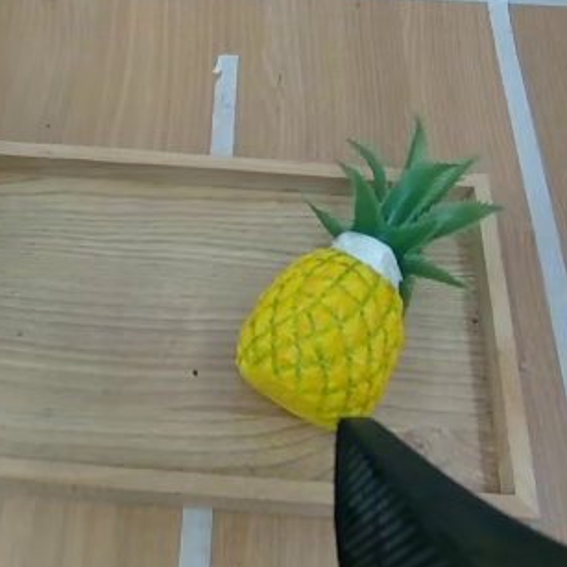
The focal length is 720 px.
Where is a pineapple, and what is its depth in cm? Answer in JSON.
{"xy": [320, 340], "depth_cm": 25.6}
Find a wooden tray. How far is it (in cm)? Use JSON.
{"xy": [87, 285], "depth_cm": 32.9}
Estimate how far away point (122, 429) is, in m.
0.30
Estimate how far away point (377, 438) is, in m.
0.10
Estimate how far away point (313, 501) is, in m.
0.27
